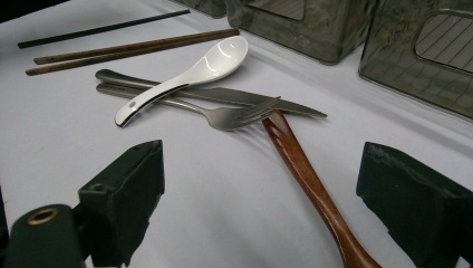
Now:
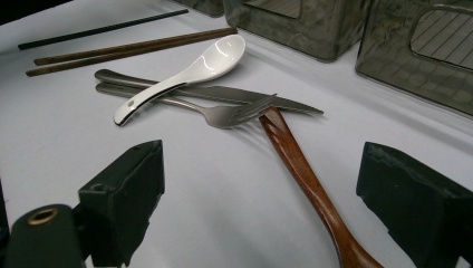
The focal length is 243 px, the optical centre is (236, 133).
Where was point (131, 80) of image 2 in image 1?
[131, 81]
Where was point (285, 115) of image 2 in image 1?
[288, 118]
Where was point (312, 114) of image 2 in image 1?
[316, 117]
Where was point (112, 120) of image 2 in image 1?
[113, 120]
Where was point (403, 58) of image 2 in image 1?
[407, 62]
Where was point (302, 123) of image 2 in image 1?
[306, 126]
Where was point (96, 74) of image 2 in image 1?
[97, 74]
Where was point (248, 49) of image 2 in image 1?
[250, 51]
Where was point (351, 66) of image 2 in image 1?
[355, 69]
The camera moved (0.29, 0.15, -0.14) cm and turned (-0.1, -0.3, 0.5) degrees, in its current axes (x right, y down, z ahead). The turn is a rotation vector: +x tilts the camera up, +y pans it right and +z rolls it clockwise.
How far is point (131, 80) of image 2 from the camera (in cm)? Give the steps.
Match in image 1: (131, 81)
Lens distortion: small
Corrected for the turn = (131, 81) rotated by (0.1, 0.3, -0.5) degrees = (132, 82)
Disparity in y = 82 - 80 = 2 px, too small to triangulate
Depth by eye: about 23.5 cm
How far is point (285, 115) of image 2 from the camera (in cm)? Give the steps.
Match in image 1: (288, 118)
Lens distortion: small
Corrected for the turn = (288, 118) rotated by (0.1, 0.3, -0.5) degrees = (289, 117)
Disparity in x = 289 - 285 = 4 px, too small to triangulate
Depth by eye: about 18.3 cm
